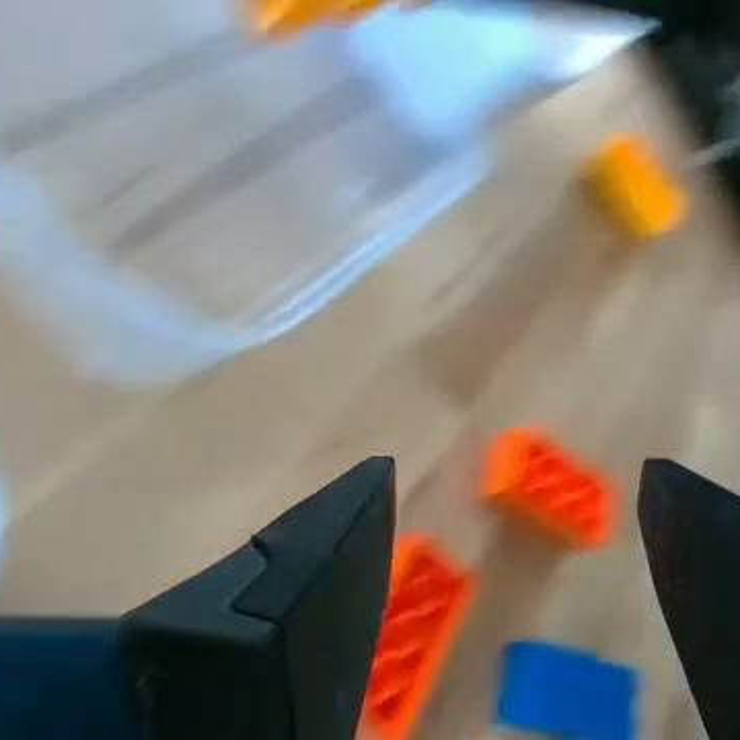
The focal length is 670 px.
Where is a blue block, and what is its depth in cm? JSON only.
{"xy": [568, 691], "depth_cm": 26.9}
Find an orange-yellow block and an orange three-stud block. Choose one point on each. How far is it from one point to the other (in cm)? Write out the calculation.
Orange-yellow block: pixel (644, 196), depth ≈ 42.5 cm
Orange three-stud block: pixel (539, 482), depth ≈ 29.1 cm
Offset across the image ≈ 18.0 cm
Depth offset = 42.5 - 29.1 = 13.4 cm
Total distance = sqrt(offset across the image^2 + depth offset^2) = sqrt(18.0^2 + 13.4^2) = 22.4 cm
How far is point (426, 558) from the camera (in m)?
0.244
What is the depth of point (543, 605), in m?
0.302
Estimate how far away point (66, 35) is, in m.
0.230
